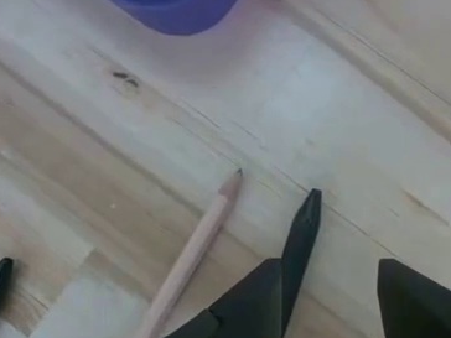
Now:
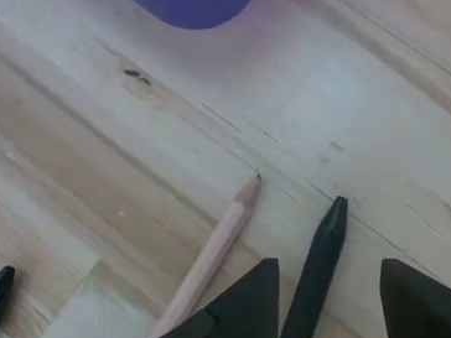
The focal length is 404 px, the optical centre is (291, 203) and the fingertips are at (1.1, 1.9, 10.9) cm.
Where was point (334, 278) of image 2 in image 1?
[310, 261]
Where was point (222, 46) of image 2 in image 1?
[204, 50]
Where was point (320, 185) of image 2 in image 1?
[296, 178]
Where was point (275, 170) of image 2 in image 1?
[255, 164]
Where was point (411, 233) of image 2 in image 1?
[378, 220]
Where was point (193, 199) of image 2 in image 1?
[180, 192]
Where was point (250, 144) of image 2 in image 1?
[232, 141]
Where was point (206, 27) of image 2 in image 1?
[191, 33]
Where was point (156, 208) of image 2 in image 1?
[146, 201]
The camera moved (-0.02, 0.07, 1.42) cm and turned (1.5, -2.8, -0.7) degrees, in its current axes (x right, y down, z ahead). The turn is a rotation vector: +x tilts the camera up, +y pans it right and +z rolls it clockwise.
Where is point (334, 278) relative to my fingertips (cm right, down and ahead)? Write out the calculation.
Same point in image 1: (310, 261)
Lens distortion: small
Without the rotation = (310, 261) rotated by (-1.5, 2.8, 0.7) degrees = (329, 272)
Shift in y = 272 - 278 = -6 px, too small to triangulate
Estimated depth ≈ 13.7 cm
Right of the camera = (x - centre x) × depth / focal length = (334 - 291) × 13.7 / 404 = 1.5 cm
Down from the camera = (y - centre y) × depth / focal length = (278 - 203) × 13.7 / 404 = 2.5 cm
Offset = (right, down, depth) - fingertips = (1.5, 2.5, 13.7) - (1.1, 1.9, 10.9) = (0.4, 0.6, 2.8) cm
Between the fingers? no
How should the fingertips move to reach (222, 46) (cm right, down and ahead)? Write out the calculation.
Same point in image 1: (204, 50)
Lens distortion: small
Without the rotation = (204, 50) rotated by (-1.5, 2.8, 0.7) degrees = (227, 62)
Shift in y = 62 - 46 = 16 px
Pixels from centre = 62 - 203 = -141 px
Depth = (focal length × move down - pixels from centre × move ahead) / shift = (404 × 0.07 - (-141) × 1.42) / 16 = (28.28 - (-200.22)) / 16 = 228.5 / 16 = 14.3 cm
Right of the camera = (x - centre x) × depth / focal length = (222 - 291) × 14.3 / 404 = -2.4 cm
Down from the camera = (y - centre y) × depth / focal length = (46 - 203) × 14.3 / 404 = -5.6 cm
Offset = (right, down, depth) - fingertips = (-2.4, -5.6, 14.3) - (1.1, 1.9, 10.9) = (-3.5, -7.5, 3.4) cm
Between the fingers? no
